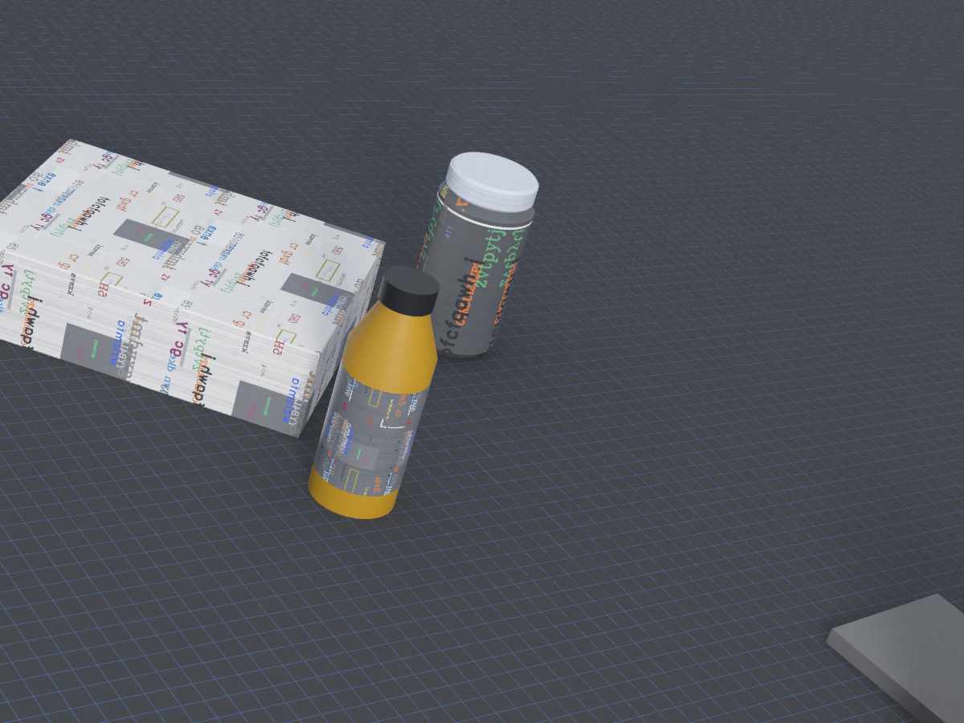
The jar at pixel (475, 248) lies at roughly 1.22 m from the camera.
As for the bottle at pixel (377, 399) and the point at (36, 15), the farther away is the point at (36, 15).
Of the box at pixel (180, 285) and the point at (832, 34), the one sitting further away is the point at (832, 34).
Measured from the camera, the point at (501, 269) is 1.23 m away.
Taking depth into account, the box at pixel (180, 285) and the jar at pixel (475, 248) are 0.19 m apart.
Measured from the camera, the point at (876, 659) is 1.07 m away.
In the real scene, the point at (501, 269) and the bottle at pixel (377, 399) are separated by 0.22 m, point to point.
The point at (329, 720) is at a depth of 0.92 m.
